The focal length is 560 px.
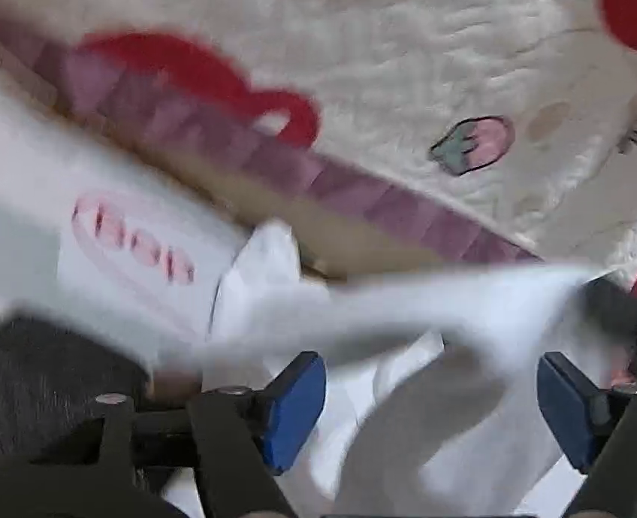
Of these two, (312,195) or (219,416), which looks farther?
(312,195)

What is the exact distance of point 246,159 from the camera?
1.403ft

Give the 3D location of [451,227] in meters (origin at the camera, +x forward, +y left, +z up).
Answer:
(0.529, -0.126, 0.030)

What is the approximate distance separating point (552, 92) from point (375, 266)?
232mm

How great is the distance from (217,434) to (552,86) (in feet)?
1.513

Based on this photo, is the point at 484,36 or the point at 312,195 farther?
the point at 312,195

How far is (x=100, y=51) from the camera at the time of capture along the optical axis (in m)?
0.338

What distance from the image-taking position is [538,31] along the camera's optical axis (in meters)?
0.411

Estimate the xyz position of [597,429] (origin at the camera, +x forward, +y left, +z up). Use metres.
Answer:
(0.094, -0.051, -0.033)

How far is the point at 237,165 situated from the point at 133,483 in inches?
14.66

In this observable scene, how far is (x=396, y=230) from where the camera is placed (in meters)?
0.516

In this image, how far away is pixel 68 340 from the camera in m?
0.246

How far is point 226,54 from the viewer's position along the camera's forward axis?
366 mm

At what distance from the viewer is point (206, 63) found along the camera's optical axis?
0.366 metres

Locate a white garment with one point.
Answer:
(390, 317)

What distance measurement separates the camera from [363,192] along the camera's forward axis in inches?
18.79

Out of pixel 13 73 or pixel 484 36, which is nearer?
pixel 13 73

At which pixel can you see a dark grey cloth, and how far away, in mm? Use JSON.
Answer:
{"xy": [22, 392], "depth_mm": 208}

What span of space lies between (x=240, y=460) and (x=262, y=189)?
0.382 m
